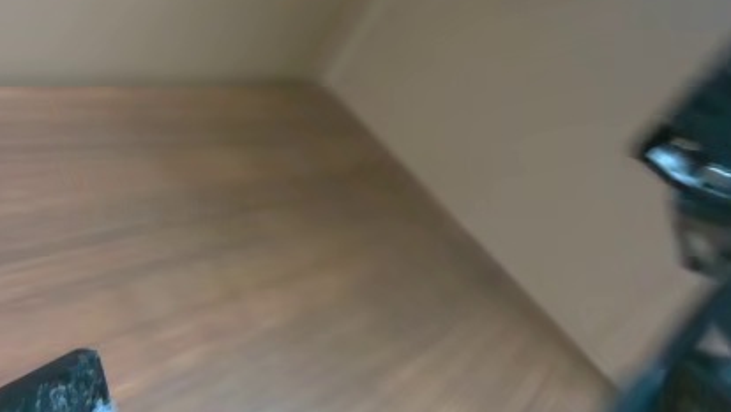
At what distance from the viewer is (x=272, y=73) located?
38.57 inches

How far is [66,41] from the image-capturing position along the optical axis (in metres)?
0.670

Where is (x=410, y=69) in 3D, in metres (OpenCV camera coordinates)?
(0.080, -0.239, 0.994)

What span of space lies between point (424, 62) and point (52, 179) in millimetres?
612

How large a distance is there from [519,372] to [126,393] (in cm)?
50.2

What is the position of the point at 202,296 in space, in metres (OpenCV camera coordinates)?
(-0.162, 0.089, 0.583)

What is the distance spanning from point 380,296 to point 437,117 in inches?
14.98

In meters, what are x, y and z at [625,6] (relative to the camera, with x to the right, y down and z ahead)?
(0.369, -0.282, 0.779)

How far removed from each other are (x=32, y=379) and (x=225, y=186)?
653mm

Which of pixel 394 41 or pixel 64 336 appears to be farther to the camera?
pixel 394 41

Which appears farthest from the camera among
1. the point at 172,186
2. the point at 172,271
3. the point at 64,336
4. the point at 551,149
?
the point at 551,149

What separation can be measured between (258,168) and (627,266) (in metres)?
0.557

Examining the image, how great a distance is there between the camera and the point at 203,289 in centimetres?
59.0

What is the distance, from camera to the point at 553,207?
890mm

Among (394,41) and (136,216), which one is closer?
(136,216)

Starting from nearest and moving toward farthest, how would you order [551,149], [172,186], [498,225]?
[172,186] < [551,149] < [498,225]

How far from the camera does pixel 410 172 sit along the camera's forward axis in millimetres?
1015

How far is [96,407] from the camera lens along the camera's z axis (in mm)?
95

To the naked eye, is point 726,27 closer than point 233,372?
No

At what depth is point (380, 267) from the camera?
77.1 cm

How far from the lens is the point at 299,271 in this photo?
0.684 metres

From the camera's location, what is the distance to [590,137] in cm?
84.0

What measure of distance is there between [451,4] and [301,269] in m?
0.522
